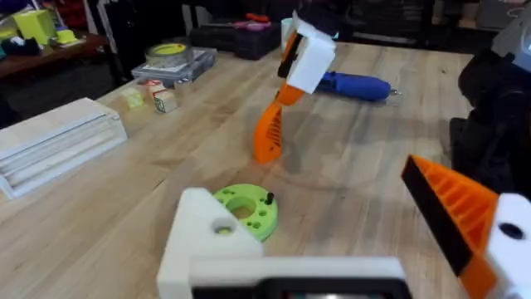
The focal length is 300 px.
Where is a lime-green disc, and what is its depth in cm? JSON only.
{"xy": [242, 195], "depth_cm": 38.1}
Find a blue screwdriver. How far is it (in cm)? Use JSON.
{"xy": [367, 88], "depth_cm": 59.0}
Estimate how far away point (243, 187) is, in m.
0.394
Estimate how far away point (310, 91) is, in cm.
34.4
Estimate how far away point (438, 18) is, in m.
1.659
